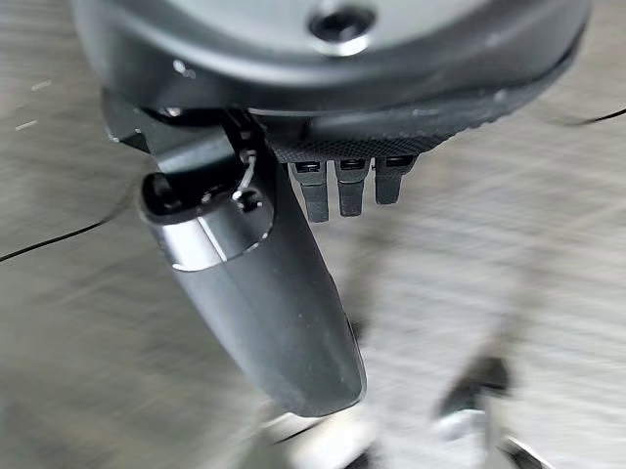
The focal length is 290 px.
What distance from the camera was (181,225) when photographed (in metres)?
0.061

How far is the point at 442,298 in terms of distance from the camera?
0.588 m

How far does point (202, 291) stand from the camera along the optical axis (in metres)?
0.069

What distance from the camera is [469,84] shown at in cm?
5.3

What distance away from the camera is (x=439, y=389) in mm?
584

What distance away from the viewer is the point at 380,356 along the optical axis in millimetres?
596

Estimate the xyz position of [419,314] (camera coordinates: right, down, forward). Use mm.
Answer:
(218, 142, 592)

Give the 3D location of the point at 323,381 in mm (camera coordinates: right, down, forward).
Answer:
(4, 45, 96)

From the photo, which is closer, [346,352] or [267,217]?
[267,217]

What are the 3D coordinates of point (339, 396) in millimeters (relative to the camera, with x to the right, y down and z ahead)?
(10, 53, 102)

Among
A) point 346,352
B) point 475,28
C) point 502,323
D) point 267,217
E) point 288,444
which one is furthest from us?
point 502,323

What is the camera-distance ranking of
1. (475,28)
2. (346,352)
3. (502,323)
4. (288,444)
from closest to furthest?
(475,28) → (346,352) → (288,444) → (502,323)

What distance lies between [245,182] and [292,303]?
3.4 cm

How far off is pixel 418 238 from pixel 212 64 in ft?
1.952

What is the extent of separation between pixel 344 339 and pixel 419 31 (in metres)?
0.085

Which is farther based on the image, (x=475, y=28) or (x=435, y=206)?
(x=435, y=206)

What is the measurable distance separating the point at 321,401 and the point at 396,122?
0.288ft

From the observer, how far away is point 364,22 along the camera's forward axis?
0.149 feet

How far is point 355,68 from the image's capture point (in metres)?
0.049

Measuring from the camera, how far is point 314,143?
71 millimetres

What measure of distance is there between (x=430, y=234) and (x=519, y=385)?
33.8 cm

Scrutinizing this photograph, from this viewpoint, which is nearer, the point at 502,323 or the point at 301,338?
the point at 301,338

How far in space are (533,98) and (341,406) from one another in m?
0.104
